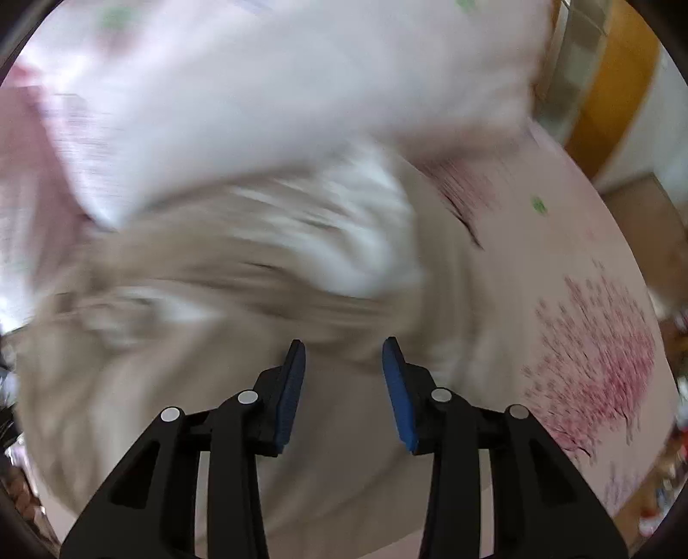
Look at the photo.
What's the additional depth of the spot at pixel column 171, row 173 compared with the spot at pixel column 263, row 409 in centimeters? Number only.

8.2

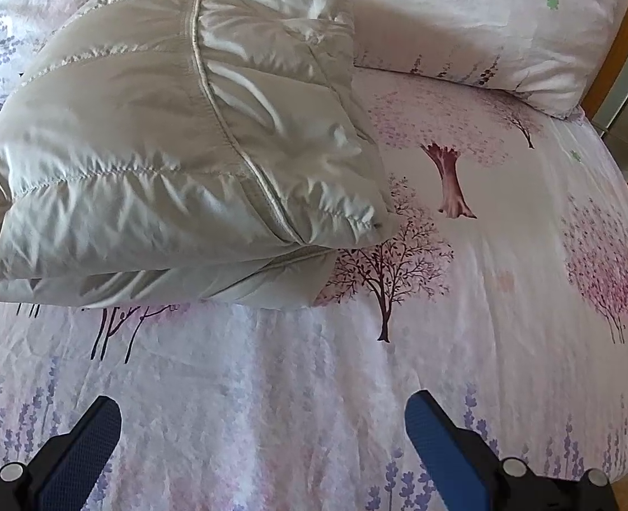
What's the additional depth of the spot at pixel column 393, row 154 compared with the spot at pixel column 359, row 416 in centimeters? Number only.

11.1

